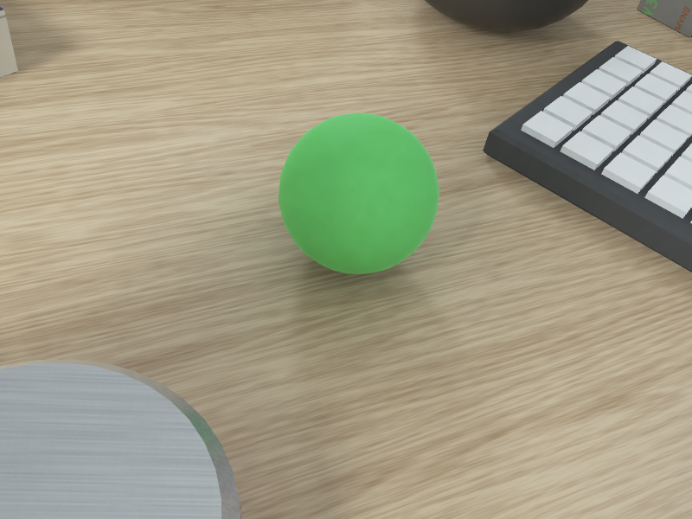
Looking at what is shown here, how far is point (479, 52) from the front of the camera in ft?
1.196

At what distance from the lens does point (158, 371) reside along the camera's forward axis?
7.91 inches

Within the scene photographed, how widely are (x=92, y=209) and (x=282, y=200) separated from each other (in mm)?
74

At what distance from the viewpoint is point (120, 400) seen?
15.4 centimetres

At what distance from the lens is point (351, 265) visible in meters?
0.216

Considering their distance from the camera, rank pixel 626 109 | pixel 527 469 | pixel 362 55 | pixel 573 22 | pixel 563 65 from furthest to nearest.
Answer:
1. pixel 573 22
2. pixel 563 65
3. pixel 362 55
4. pixel 626 109
5. pixel 527 469

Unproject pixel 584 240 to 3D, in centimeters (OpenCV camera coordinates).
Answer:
(9.3, -0.8, 26.9)

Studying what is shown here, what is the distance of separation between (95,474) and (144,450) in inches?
0.41

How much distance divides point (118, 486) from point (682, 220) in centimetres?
22.2

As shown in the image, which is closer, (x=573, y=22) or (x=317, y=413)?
(x=317, y=413)

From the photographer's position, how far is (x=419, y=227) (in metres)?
0.213

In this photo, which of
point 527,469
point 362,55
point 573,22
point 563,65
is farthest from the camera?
point 573,22

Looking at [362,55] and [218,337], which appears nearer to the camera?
[218,337]

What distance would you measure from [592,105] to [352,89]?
0.356ft

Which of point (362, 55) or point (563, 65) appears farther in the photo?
point (563, 65)

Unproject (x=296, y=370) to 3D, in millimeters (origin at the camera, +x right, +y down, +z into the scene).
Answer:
(-15, 34, 208)

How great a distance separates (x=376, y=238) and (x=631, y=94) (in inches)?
7.14

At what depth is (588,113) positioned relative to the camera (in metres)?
0.303

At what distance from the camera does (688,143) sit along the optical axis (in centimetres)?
30.3

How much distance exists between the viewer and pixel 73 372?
0.157m

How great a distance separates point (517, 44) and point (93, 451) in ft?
1.040

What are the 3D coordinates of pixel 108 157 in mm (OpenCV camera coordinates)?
(-91, -39, 264)

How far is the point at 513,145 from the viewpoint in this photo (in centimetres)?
28.7
